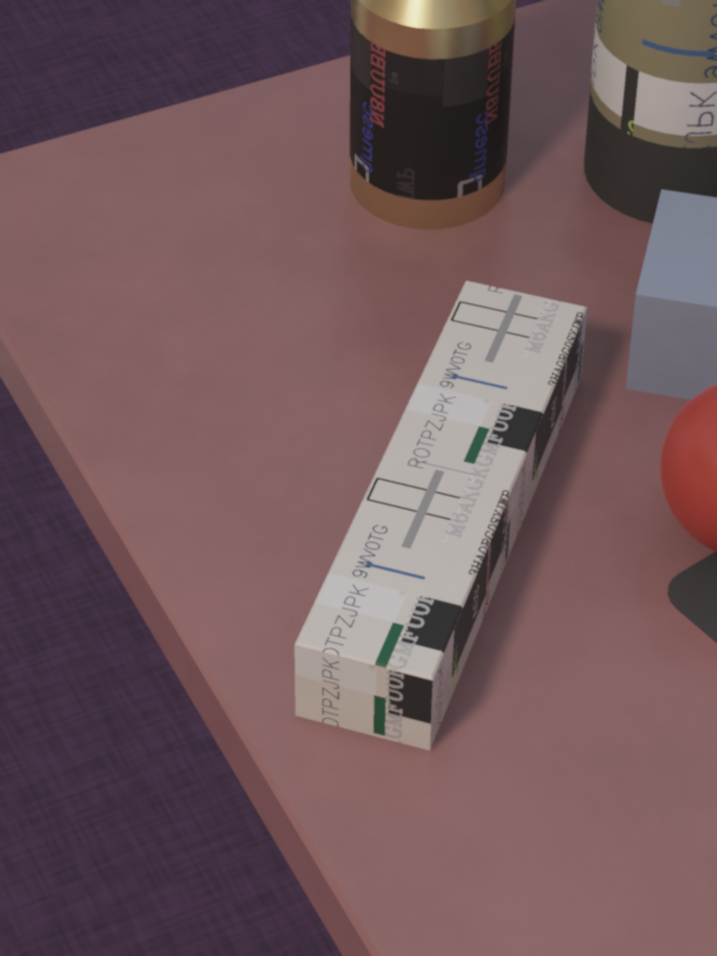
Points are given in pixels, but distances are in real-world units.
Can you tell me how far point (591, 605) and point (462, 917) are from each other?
0.142m

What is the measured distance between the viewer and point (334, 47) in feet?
8.231

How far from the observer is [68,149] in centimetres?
110.0

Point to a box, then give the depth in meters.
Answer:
[440,517], 0.895 meters

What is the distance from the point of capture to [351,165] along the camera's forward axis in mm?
1073

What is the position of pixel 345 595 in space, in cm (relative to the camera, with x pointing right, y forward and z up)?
(-0.4, 86.8, -3.9)

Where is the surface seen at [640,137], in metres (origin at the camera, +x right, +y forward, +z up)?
(0.112, 1.042, 0.135)

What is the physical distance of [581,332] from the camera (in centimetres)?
97.5

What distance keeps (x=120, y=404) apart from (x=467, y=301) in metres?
0.136

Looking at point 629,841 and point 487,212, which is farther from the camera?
point 487,212

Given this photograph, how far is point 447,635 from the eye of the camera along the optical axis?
85.6 cm

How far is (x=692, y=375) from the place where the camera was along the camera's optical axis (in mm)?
984

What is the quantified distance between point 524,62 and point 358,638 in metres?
0.381

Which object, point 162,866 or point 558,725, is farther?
point 162,866

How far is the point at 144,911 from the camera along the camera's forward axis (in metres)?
1.785

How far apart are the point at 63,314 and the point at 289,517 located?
14.3 centimetres

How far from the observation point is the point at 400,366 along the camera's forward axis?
1005 mm
